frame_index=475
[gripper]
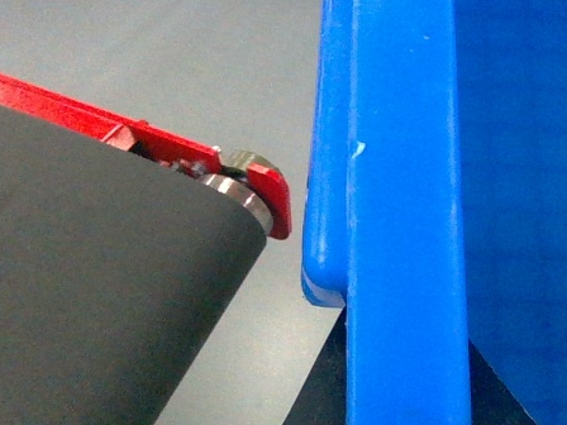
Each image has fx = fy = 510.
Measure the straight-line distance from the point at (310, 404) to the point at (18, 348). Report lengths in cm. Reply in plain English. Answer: My estimate is 35.3 centimetres.
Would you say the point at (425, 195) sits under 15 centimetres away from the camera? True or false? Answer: True.
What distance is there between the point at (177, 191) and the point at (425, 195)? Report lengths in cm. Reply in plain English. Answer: 40.5 centimetres or so.
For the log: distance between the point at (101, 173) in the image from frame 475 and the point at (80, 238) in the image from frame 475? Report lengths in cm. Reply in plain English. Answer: approx 7.0 centimetres
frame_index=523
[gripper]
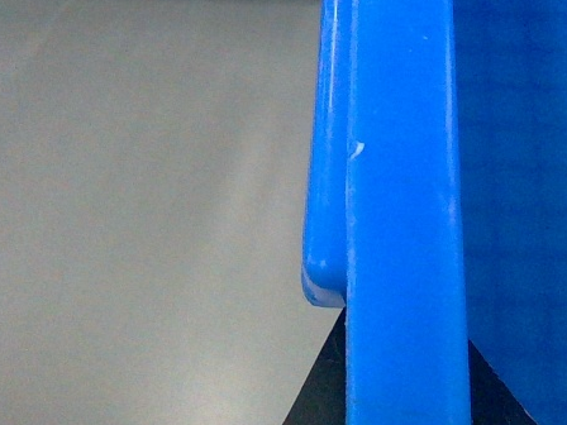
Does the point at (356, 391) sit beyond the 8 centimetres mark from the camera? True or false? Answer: False.
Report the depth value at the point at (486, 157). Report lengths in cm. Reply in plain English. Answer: The depth is 23.4 centimetres.
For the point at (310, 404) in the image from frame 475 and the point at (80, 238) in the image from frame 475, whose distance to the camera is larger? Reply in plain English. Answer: I think the point at (80, 238) in the image from frame 475.
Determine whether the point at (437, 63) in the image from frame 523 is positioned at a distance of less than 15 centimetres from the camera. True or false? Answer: True.
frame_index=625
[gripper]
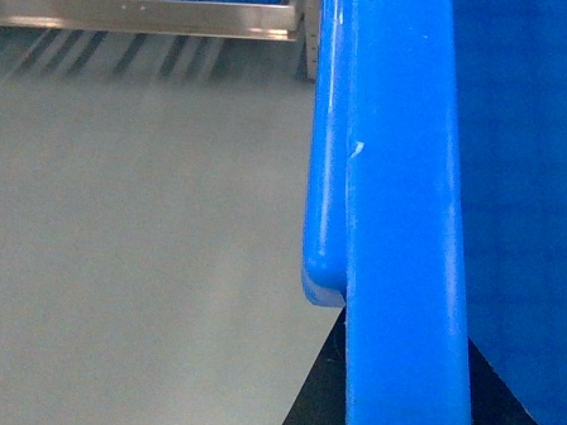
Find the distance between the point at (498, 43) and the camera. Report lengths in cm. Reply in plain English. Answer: Roughly 24.3 centimetres from the viewpoint.
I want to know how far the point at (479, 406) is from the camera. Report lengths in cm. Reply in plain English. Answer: The depth is 7.1 centimetres.
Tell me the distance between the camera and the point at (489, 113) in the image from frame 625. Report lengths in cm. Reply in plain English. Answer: The point at (489, 113) in the image from frame 625 sits about 23.5 centimetres away.
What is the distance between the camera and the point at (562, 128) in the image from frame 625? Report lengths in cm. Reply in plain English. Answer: It's roughly 22.8 centimetres from the lens.
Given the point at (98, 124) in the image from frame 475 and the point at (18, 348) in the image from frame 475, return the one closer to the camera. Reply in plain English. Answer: The point at (18, 348) in the image from frame 475 sits closer.
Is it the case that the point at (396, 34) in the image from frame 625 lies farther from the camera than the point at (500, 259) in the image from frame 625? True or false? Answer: False.
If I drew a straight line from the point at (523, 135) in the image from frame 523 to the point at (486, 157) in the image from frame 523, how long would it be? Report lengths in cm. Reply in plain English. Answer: The distance is about 2.0 centimetres.
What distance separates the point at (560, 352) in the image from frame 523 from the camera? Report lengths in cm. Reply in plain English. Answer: Roughly 20.6 centimetres.
